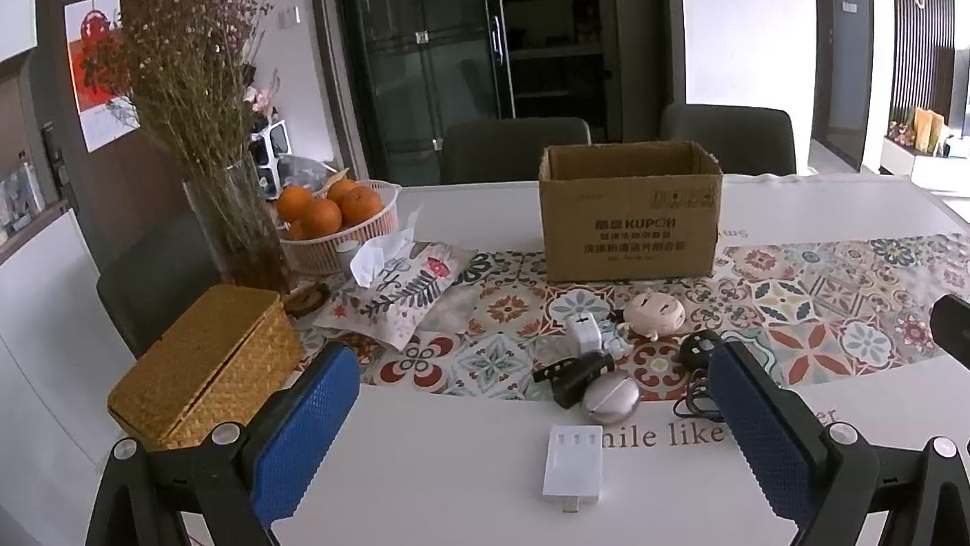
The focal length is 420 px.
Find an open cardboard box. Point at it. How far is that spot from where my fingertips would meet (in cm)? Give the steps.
Where the fingertips would meet: pixel (533, 335), depth ≈ 13.1 cm
Open cardboard box: pixel (630, 221), depth ≈ 52.6 cm
Forward = object depth - fingertip depth = 52.6 - 13.1 = 39.5 cm
Right of the fingertips ≈ 12.1 cm
Down from the fingertips ≈ -3.9 cm
Straight-line distance = √(forward² + right² + down²) = √(39.5² + 12.1² + (-3.9)²) = 41.5 cm
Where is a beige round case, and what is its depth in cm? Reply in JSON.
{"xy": [652, 307], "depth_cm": 46.7}
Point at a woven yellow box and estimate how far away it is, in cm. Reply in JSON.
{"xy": [204, 365], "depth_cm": 33.4}
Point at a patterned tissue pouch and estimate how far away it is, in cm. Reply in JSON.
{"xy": [400, 290], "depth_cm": 50.8}
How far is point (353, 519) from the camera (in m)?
0.287
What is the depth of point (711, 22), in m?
1.421
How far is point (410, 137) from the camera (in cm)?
195.7
